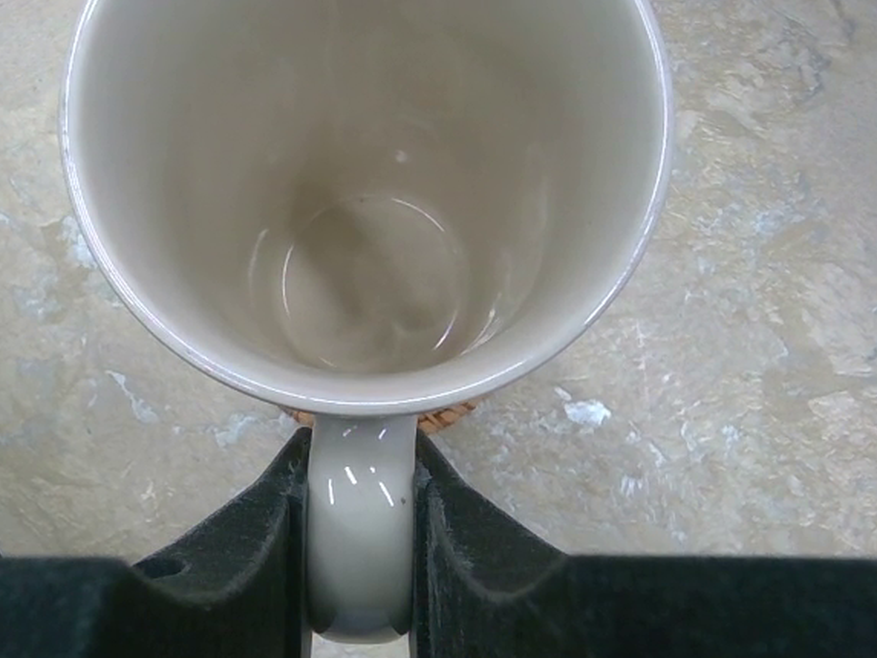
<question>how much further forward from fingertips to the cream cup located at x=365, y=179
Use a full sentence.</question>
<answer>Projected onto the approach axis, the distance from the fingertips to the cream cup located at x=365, y=179 comes to 10.1 cm.</answer>
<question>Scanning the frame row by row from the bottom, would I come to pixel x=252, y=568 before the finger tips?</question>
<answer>Yes.</answer>
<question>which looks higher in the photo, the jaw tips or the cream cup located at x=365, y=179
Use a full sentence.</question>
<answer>The cream cup located at x=365, y=179 is higher in the photo.</answer>
